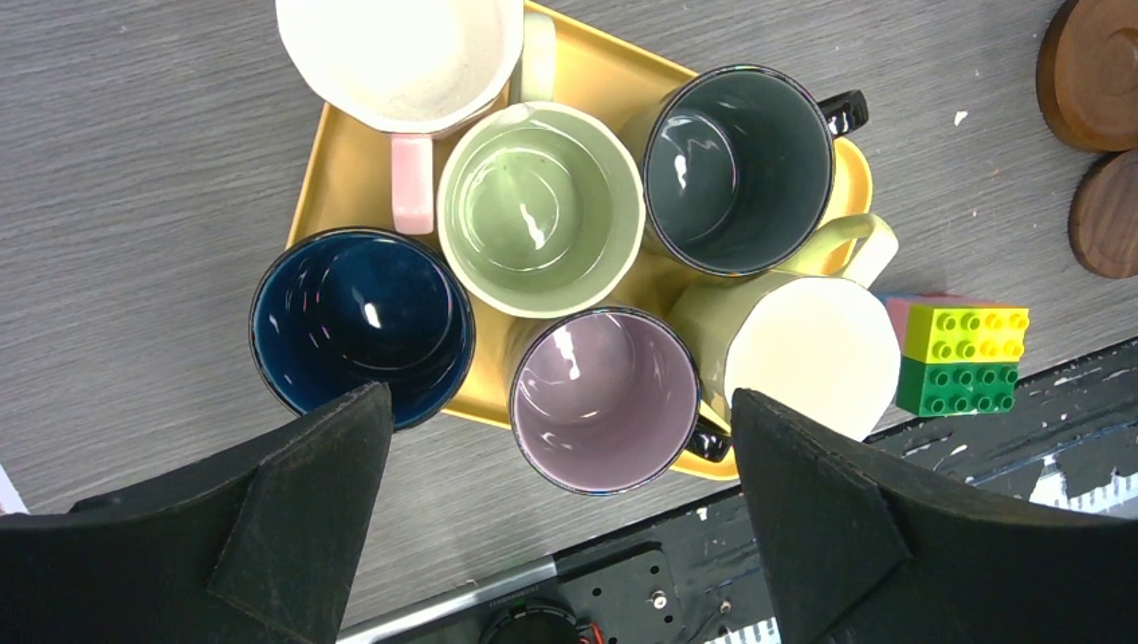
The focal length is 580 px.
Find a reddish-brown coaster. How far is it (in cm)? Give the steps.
Pixel: (1103, 207)
Edge pixels: (1103, 163), (1103, 275)
Size in the image = 275 - 163 = 112 px
Real size ≈ 7.7 cm
Distance from the camera = focal length × real size / size in the image = 580 × 7.7 / 112 = 39.9 cm
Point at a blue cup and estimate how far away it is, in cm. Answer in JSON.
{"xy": [361, 318], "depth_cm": 31.2}
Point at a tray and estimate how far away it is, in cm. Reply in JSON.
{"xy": [613, 77], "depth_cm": 31.9}
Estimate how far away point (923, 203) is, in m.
0.369
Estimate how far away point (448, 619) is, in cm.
36.4
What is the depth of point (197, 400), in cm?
31.4
